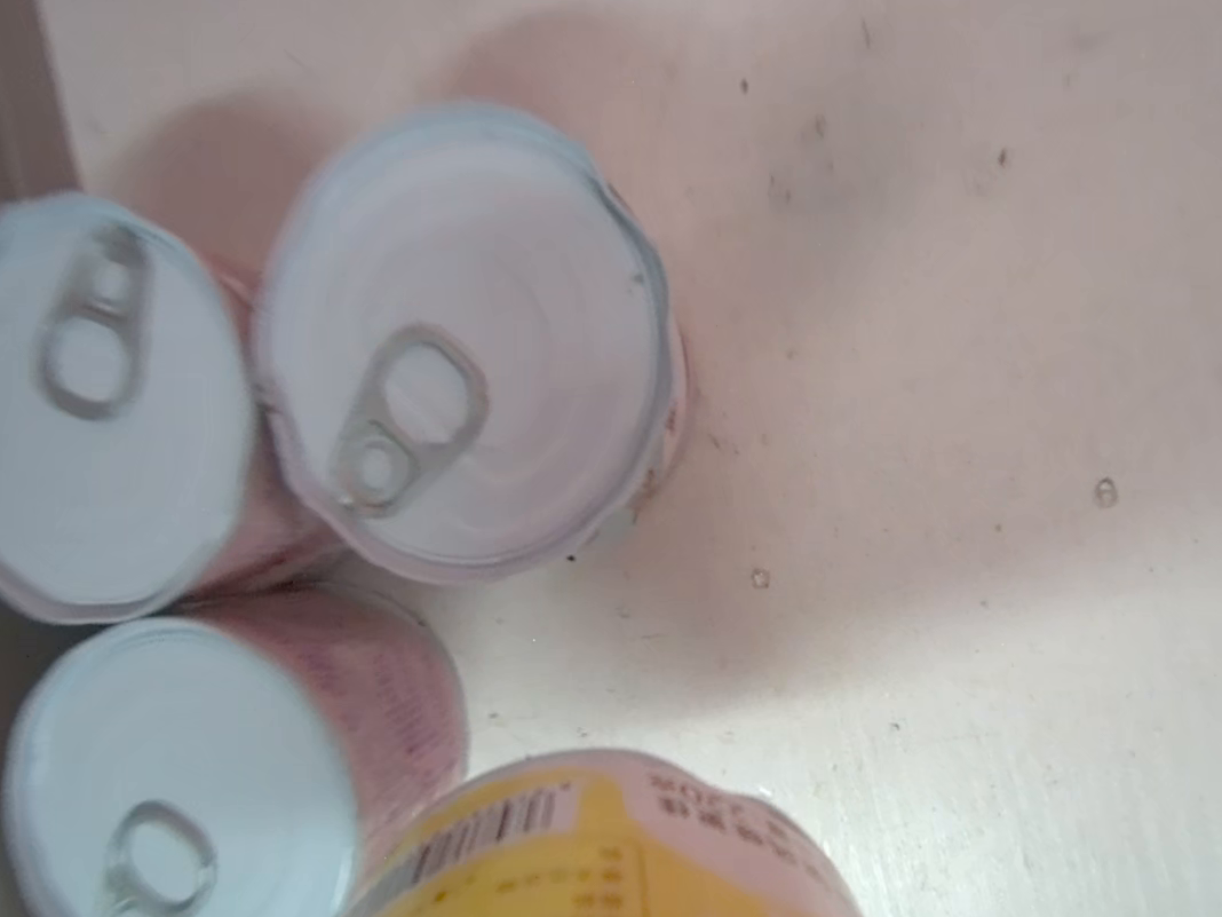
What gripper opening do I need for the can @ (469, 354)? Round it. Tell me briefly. A grasp on the can @ (469, 354) requires a jaw opening of about 3 inches.
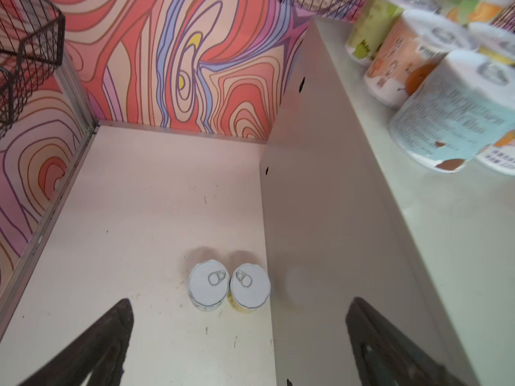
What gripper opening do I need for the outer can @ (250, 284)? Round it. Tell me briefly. A grasp on the outer can @ (250, 284) requires a jaw opening of about 3 inches.
